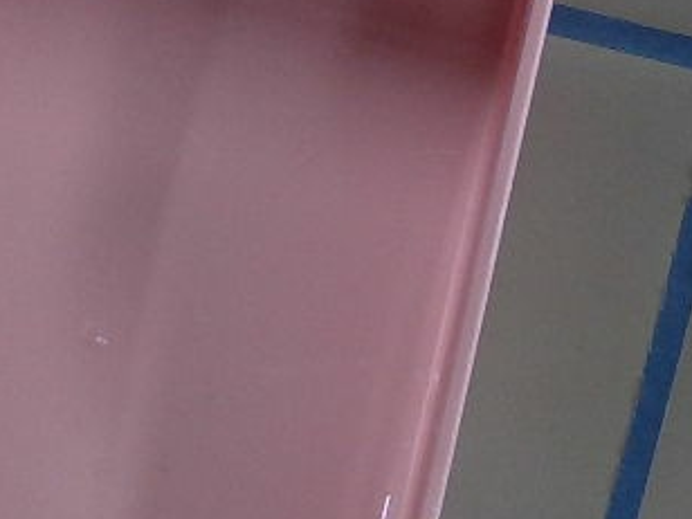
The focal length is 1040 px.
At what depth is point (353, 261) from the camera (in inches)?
13.55

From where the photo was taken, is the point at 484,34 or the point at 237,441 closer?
the point at 484,34

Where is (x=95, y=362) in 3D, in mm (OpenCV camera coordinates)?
(-83, 34, 360)

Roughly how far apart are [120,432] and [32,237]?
7.2 centimetres

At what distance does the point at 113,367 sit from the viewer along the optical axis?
0.359 m

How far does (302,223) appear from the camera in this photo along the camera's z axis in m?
0.346

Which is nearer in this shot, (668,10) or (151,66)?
(668,10)

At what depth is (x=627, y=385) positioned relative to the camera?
335mm

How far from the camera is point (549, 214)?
335 mm

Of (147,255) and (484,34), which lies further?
(147,255)

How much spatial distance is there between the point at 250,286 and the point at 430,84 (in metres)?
0.089

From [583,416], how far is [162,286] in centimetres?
14.5

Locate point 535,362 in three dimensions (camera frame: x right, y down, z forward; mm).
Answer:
(62, 34, 339)

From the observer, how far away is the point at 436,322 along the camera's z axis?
0.342 meters

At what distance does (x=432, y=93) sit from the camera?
0.335 meters

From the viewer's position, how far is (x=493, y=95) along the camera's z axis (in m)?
0.332

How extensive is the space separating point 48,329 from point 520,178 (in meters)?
0.165

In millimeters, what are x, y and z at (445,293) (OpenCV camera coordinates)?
(33, 11, 340)

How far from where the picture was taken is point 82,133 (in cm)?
35.4

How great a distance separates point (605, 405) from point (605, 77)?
10.7 cm

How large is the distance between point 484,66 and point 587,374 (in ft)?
0.348
